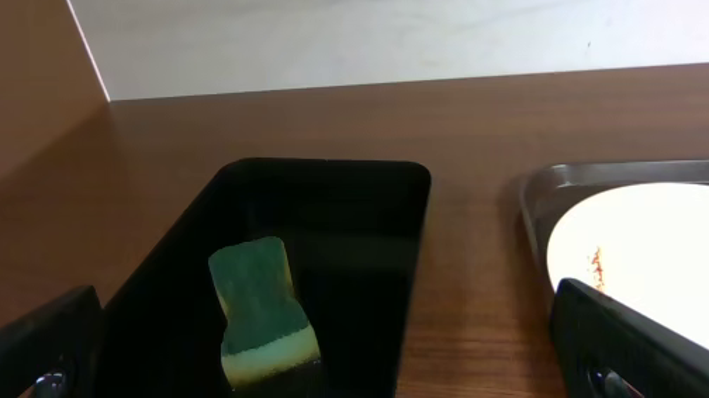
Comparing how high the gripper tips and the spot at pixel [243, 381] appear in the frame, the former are higher.
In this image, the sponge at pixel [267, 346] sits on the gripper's left.
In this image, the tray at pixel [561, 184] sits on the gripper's right.
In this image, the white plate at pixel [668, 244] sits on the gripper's right.
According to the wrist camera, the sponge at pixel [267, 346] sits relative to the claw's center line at 14 cm down.
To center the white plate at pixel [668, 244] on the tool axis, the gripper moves 23 cm right and 12 cm down.
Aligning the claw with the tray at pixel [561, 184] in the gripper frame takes 19 cm right and 12 cm down.
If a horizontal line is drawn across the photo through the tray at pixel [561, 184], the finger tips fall below it.
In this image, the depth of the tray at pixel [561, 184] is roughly 37 cm.
